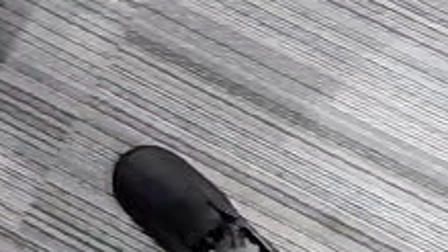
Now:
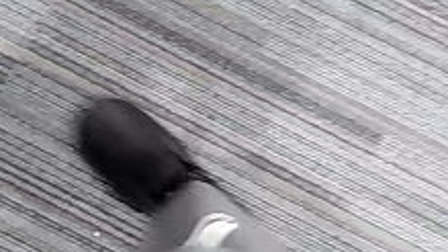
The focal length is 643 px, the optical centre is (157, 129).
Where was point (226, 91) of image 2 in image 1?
[295, 147]
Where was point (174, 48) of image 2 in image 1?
[240, 102]
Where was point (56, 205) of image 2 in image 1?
out of view
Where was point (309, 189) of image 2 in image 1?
out of view
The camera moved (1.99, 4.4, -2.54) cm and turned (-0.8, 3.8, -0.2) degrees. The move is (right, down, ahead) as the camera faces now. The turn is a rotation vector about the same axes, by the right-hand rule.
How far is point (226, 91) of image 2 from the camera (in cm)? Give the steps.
Match in image 1: (295, 147)
Lens distortion: small
Without the rotation = (295, 147) rotated by (0.8, -3.8, 0.2) degrees = (251, 138)
Parallax in y = 138 − 91 = 47 px
Pixels from centre = 138 − 129 = 9 px
Depth = (focal length × move down − pixels from centre × move ahead) / parallax = (643 × 4.4 − 9 × (-2.54)) / 47 = (2829.2 − (-22.86)) / 47 = 2852.06 / 47 = 60.7 cm
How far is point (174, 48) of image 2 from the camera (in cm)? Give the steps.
Match in image 1: (240, 102)
Lens distortion: small
Without the rotation = (240, 102) rotated by (0.8, -3.8, 0.2) degrees = (197, 93)
Parallax in y = 93 − 48 = 45 px
Pixels from centre = 93 − 129 = -36 px
Depth = (focal length × move down − pixels from centre × move ahead) / parallax = (643 × 4.4 − (-36) × (-2.54)) / 45 = (2829.2 − 91.44) / 45 = 2737.76 / 45 = 60.8 cm
